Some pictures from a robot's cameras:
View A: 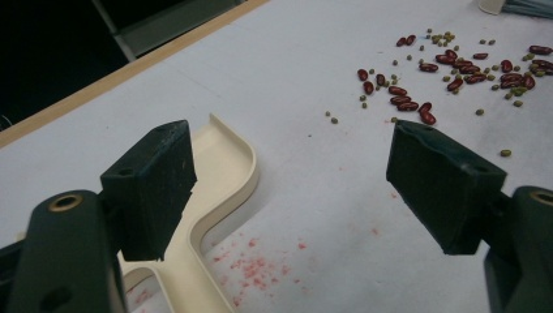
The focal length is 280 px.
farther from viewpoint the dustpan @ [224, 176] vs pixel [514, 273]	the dustpan @ [224, 176]
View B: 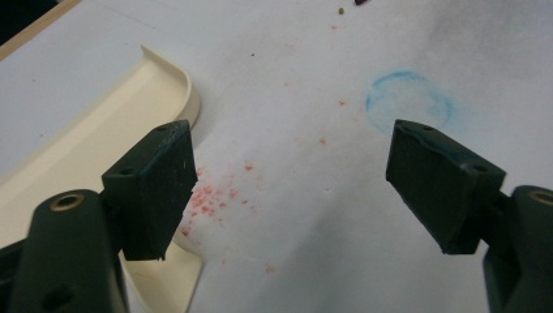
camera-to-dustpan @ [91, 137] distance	21.2 centimeters
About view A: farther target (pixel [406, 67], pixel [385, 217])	pixel [406, 67]
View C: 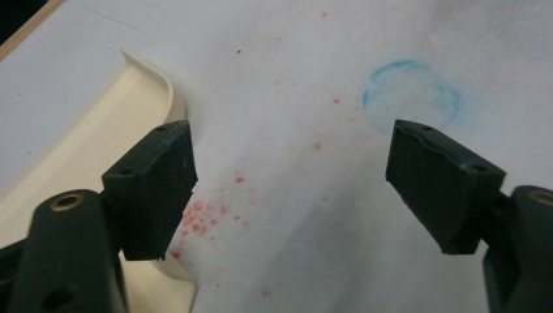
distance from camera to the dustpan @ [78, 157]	20.1 centimeters
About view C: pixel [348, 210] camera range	13.1 centimeters
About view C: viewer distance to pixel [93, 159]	19.6 centimeters
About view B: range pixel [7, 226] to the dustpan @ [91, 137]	7.7 centimeters
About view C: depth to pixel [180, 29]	23.3 centimeters
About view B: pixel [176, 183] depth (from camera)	9.5 centimeters
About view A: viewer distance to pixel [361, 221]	18.0 centimeters
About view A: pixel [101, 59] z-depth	149.2 centimeters
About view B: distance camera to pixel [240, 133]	18.2 centimeters
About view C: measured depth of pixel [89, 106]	22.2 centimeters
